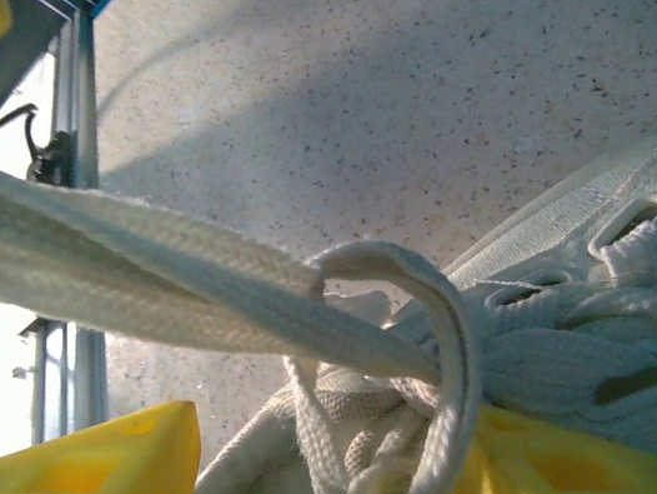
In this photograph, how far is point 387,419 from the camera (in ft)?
0.337

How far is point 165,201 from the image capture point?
34.1 cm

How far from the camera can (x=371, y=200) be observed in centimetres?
23.6

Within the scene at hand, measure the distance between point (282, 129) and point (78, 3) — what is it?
47.8 cm

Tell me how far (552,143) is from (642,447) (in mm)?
126

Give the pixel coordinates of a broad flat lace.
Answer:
[160, 277]

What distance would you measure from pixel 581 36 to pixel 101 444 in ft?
0.720

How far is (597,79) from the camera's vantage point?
19.0cm

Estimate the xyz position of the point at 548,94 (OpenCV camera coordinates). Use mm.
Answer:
(89, -62, 200)

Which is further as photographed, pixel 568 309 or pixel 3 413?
pixel 3 413

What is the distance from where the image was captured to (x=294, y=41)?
1.022 ft

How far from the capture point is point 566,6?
0.208 m

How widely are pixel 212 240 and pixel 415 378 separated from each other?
45mm

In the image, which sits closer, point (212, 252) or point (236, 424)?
point (212, 252)

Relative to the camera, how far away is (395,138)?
239 mm

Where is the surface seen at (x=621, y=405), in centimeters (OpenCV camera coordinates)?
(5.9, 3.2, 10.0)

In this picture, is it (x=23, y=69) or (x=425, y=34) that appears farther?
(x=23, y=69)

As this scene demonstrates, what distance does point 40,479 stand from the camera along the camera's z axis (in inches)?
2.60
